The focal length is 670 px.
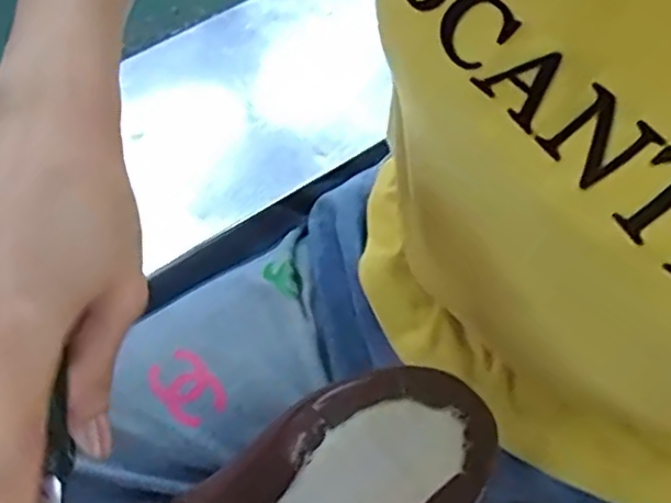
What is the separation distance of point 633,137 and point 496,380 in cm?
20.1

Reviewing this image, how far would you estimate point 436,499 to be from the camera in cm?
29.5

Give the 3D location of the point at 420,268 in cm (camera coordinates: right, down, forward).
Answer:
(4.3, 0.9, 39.5)

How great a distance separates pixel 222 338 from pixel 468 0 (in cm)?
32.0

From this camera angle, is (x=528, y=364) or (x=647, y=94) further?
(x=528, y=364)

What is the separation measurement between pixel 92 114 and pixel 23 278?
0.065 metres

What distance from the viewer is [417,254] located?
38.6 cm

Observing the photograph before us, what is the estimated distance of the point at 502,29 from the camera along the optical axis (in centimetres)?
20.4

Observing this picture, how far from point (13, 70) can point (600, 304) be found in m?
0.217

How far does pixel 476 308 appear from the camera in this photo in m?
0.362

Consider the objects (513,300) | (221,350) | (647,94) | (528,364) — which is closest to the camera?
(647,94)

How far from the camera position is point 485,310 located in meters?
0.350

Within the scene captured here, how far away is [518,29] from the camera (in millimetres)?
202

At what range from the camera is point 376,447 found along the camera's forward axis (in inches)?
11.93

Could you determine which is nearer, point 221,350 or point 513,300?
point 513,300

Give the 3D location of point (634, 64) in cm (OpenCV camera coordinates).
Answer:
(7.6, -5.0, 19.7)

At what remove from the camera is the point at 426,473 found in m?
0.303

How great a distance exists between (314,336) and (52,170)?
0.288 meters

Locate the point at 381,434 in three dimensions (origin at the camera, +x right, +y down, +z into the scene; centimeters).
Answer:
(1.7, 7.9, 30.7)

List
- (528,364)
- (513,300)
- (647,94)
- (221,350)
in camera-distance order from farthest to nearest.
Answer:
(221,350)
(528,364)
(513,300)
(647,94)

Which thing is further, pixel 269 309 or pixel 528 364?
pixel 269 309

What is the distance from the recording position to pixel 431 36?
21.9 centimetres

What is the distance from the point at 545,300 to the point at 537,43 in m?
0.114
